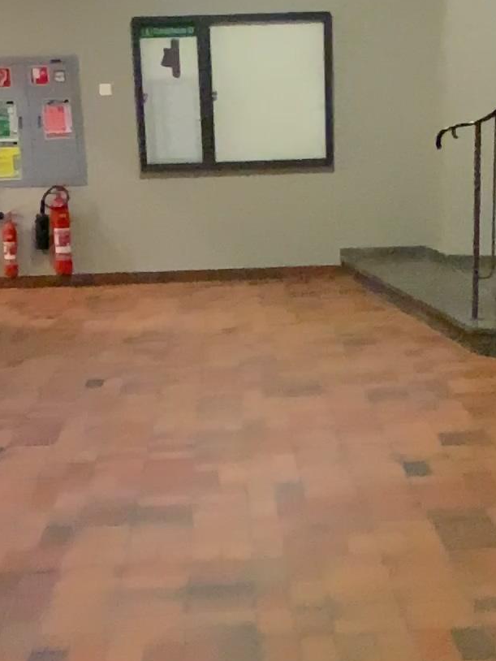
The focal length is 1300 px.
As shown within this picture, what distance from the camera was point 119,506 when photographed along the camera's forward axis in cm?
462

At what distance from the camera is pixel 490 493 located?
4.56m

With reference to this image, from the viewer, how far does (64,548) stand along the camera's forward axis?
4.18 metres

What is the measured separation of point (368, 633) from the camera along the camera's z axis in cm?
341

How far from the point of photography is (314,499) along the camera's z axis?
4.59m

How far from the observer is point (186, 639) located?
3415 mm
